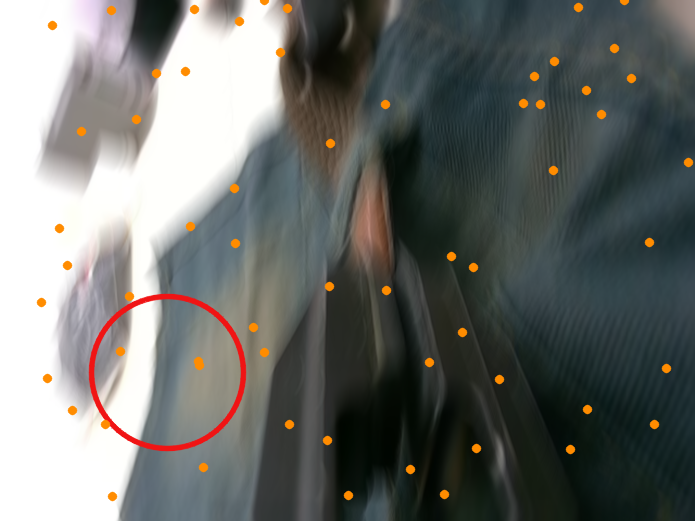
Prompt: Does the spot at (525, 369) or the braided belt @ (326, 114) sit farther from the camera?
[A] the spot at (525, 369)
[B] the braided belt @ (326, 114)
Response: B

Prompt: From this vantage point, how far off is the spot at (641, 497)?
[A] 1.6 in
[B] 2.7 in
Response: B

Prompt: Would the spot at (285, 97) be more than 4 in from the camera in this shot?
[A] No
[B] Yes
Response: B

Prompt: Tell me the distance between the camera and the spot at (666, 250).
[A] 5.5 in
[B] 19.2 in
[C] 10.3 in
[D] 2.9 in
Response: D

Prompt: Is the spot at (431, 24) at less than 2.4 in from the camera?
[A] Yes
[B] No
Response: B

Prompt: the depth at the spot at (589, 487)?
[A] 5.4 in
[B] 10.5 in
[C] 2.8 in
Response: C

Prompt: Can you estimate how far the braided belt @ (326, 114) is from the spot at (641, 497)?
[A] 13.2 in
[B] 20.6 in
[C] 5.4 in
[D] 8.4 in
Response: C

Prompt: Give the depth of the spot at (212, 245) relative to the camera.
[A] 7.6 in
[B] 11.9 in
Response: B

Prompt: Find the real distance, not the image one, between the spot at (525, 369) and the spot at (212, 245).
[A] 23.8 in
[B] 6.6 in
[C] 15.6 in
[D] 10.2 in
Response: D

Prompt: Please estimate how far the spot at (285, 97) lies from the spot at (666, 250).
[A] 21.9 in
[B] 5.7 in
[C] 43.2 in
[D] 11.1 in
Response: B

